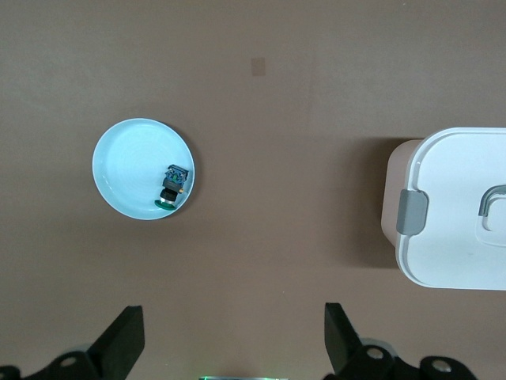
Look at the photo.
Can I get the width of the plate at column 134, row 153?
7.2 inches
